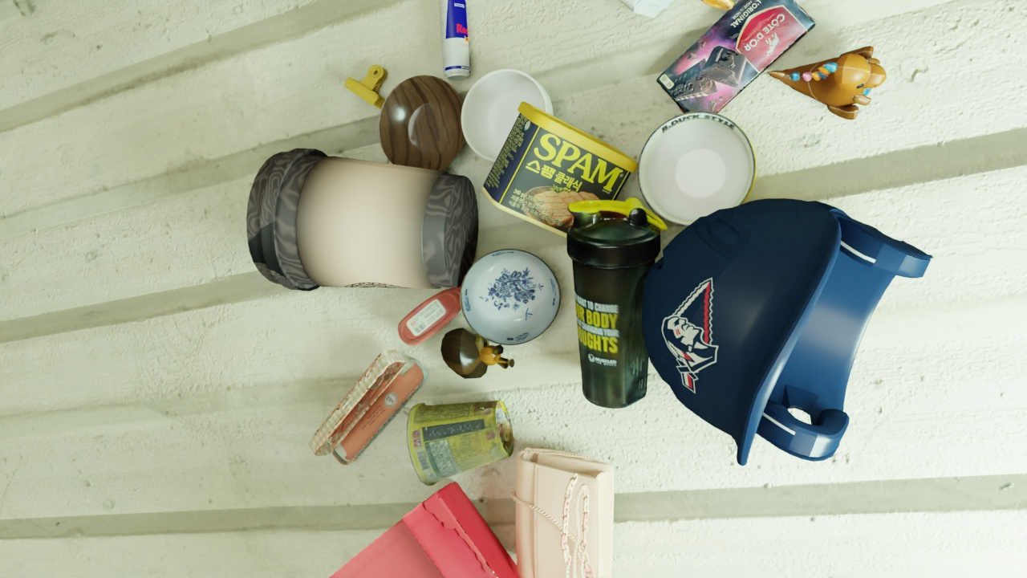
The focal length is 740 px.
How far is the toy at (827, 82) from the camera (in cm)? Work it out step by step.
Edges: (769, 75), (873, 48)
True size across the line of sight ≈ 10.3 cm
Size in pixels = √((873 − 769)² + (75 − 48)²) = 107 px
Distance = focal length × true size ÷ size in pixels = 740 × 10.3 ÷ 107 = 71.2 cm
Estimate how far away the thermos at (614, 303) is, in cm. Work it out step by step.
Edges: (618, 200), (601, 407)
True size across the line of sight ≈ 21.9 cm
Size in pixels = √((618 − 601)² + (407 − 200)²) = 208 px
Distance = focal length × true size ÷ size in pixels = 740 × 21.9 ÷ 208 = 77.9 cm
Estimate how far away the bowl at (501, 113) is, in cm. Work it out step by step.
Edges: (467, 144), (541, 84)
True size across the line of sight ≈ 10.9 cm
Size in pixels = √((541 − 467)² + (144 − 84)²) = 95 px
Distance = focal length × true size ÷ size in pixels = 740 × 10.9 ÷ 95 = 84.9 cm
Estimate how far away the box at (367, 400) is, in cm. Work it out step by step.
Edges: (406, 355), (320, 455)
True size across the line of sight ≈ 17.0 cm
Size in pixels = √((406 − 320)² + (455 − 355)²) = 132 px
Distance = focal length × true size ÷ size in pixels = 740 × 17.0 ÷ 132 = 95.3 cm
